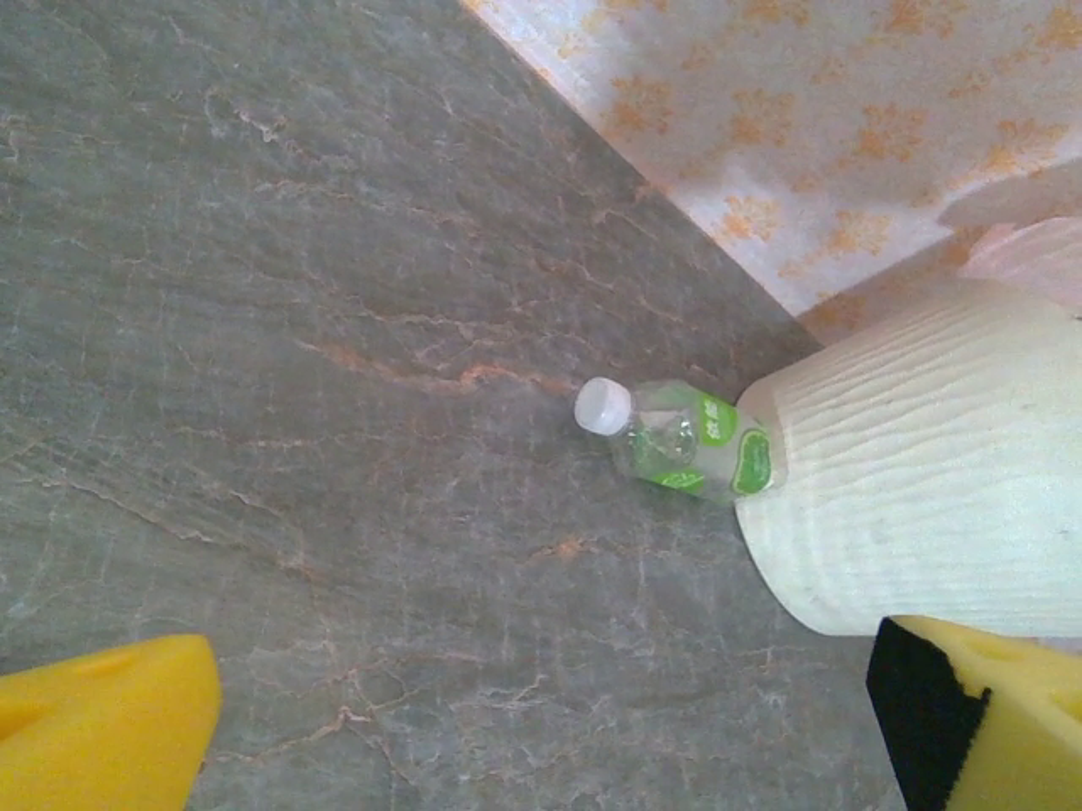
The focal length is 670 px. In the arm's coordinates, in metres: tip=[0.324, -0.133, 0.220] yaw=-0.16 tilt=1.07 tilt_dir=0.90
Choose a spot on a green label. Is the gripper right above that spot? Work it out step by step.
Green label: pixel (753, 465)
Where the gripper would land: (163, 684)
Error right in the picture ≈ 0.307 m
Error up in the picture ≈ 0.134 m
Picture right, in the arm's axes = (cos(yaw), sin(yaw)) = (cos(-0.16), sin(-0.16)) = (0.987, -0.159)
Picture up, in the arm's axes = (-sin(yaw), cos(yaw)) = (0.159, 0.987)
Move = error right * picture right + error up * picture up = 0.307 * (0.987, -0.159) + 0.134 * (0.159, 0.987) = (0.324, 0.083) m
New position = tip + move = (0.324, -0.133) + (0.324, 0.083) = (0.648, -0.050) m
Distance to move = sqrt(0.324^2 + 0.083^2) = 0.334 m
Lined up (within 0.02 m)? 0.334 >= 0.02, so no
